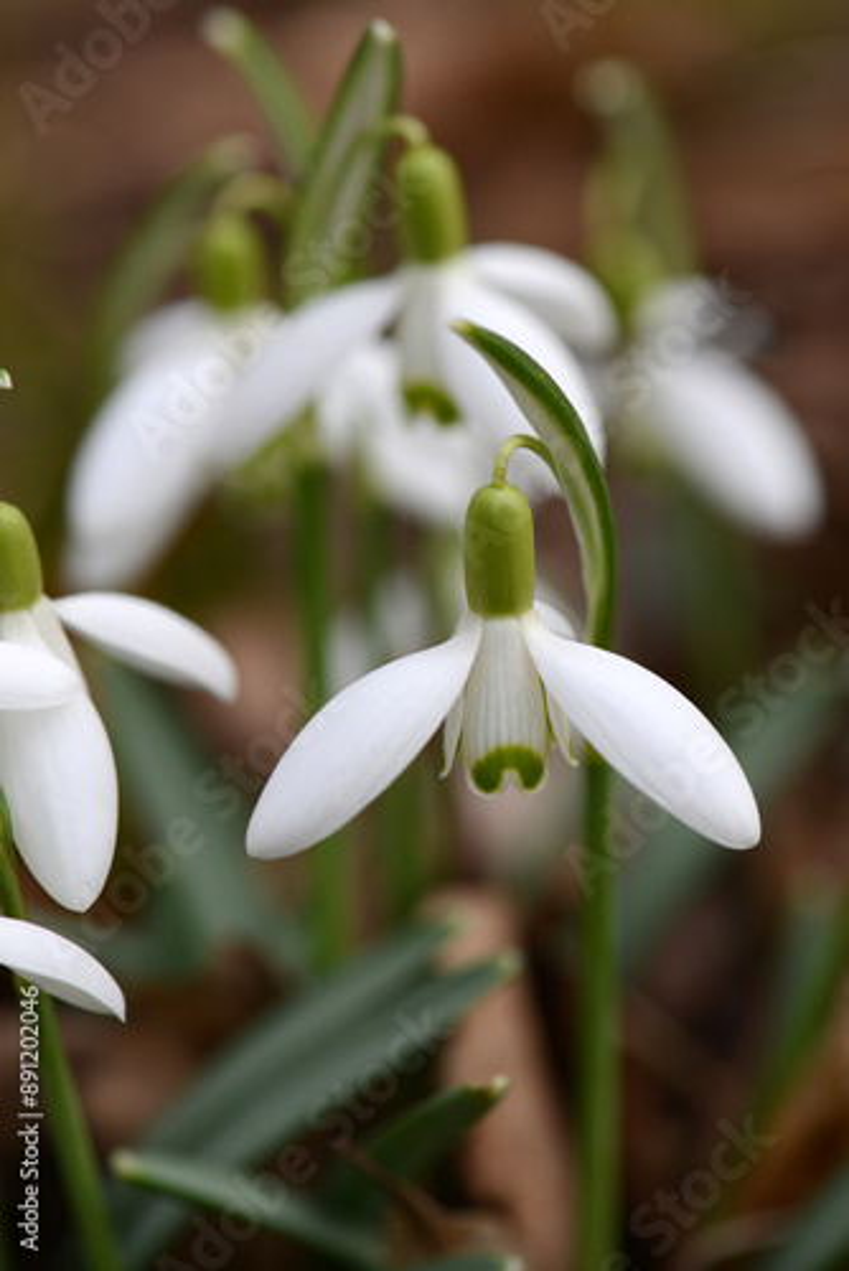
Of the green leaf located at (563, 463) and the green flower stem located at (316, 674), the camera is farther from the green flower stem.
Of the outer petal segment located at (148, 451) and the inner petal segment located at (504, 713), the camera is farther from the outer petal segment.
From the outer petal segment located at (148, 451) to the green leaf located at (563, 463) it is 55 millimetres.
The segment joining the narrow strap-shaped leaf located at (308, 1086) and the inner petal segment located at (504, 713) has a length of 42 millimetres.
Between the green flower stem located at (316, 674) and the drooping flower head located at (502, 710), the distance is 46 millimetres.
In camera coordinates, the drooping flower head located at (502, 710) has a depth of 146 millimetres.
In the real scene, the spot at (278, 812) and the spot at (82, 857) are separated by 12 millimetres, point to point.
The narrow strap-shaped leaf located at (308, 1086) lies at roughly 177 millimetres from the camera.
